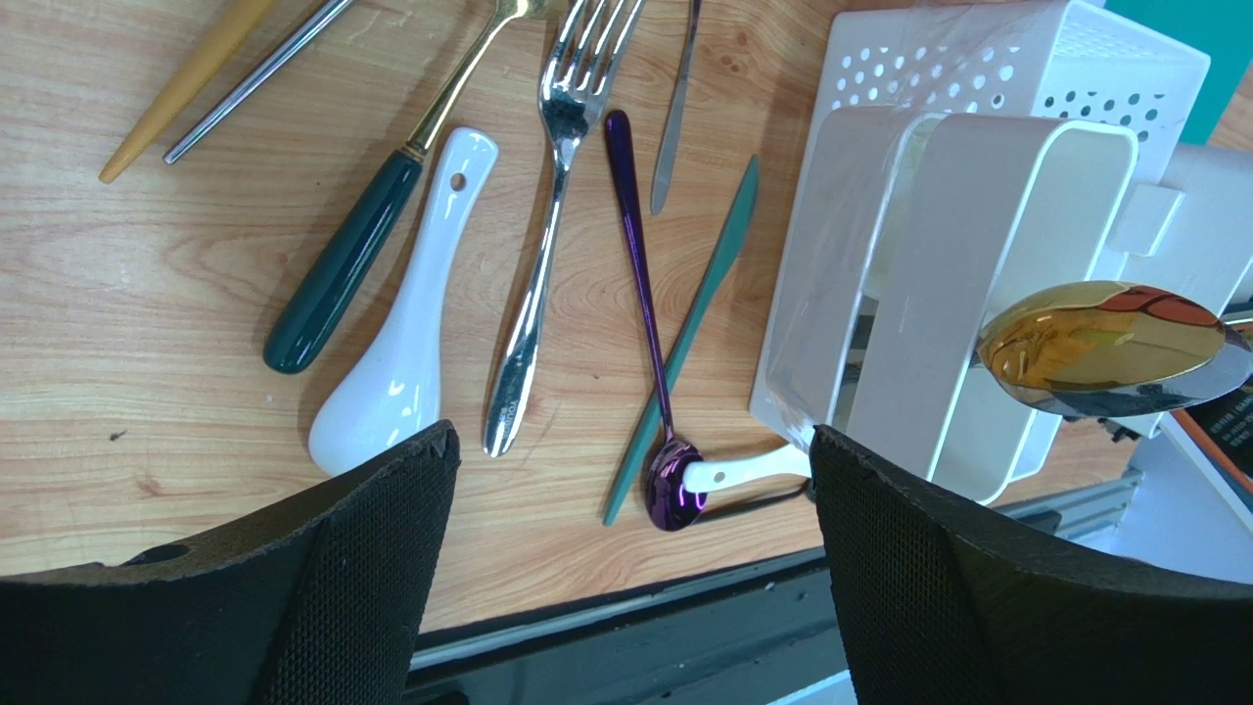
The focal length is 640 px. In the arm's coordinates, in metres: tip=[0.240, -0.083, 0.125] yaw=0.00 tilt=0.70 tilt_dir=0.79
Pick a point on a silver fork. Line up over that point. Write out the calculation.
Silver fork: at (576, 81)
Where the gripper would land: (474, 301)
Offset right in the image ≈ 0.043 m
Offset up in the image ≈ 0.079 m
Image right, in the arm's axes = (cos(yaw), sin(yaw)) = (cos(0.00), sin(0.00)) = (1.000, 0.000)
Image up, in the arm's axes = (-sin(yaw), cos(yaw)) = (0.000, 1.000)
Move = offset right × image right + offset up × image up = 0.043 × (1.000, 0.000) + 0.079 × (0.000, 1.000) = (0.043, 0.079) m
Target = tip + move = (0.240, -0.083) + (0.043, 0.079) = (0.283, -0.004) m
Distance to move = √(0.043² + 0.079²) = 0.090 m
Lined up before moving (within 0.02 m)? 0.090 ≥ 0.02, so no
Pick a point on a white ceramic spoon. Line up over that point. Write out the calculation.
White ceramic spoon: at (380, 407)
Where the gripper would land: (474, 301)
Offset right in the image ≈ -0.041 m
Offset up in the image ≈ -0.029 m
Image right, in the arm's axes = (cos(yaw), sin(yaw)) = (cos(0.00), sin(0.00)) = (1.000, 0.000)
Image up, in the arm's axes = (-sin(yaw), cos(yaw)) = (0.000, 1.000)
Move = offset right × image right + offset up × image up = -0.041 × (1.000, 0.000) + (-0.029) × (0.000, 1.000) = (-0.041, -0.029) m
Target = tip + move = (0.240, -0.083) + (-0.041, -0.029) = (0.199, -0.112) m
Distance to move = √((-0.041)² + (-0.029)²) = 0.050 m
Lined up before moving (within 0.02 m)? 0.050 ≥ 0.02, so no
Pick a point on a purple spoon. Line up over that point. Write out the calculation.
Purple spoon: at (676, 505)
Where the gripper would land: (474, 301)
Offset right in the image ≈ 0.095 m
Offset up in the image ≈ -0.124 m
Image right, in the arm's axes = (cos(yaw), sin(yaw)) = (cos(0.00), sin(0.00)) = (1.000, 0.000)
Image up, in the arm's axes = (-sin(yaw), cos(yaw)) = (0.000, 1.000)
Move = offset right × image right + offset up × image up = 0.095 × (1.000, 0.000) + (-0.124) × (0.000, 1.000) = (0.095, -0.124) m
Target = tip + move = (0.240, -0.083) + (0.095, -0.124) = (0.335, -0.207) m
Distance to move = √(0.095² + (-0.124)²) = 0.156 m
Lined up before moving (within 0.02 m)? 0.156 ≥ 0.02, so no
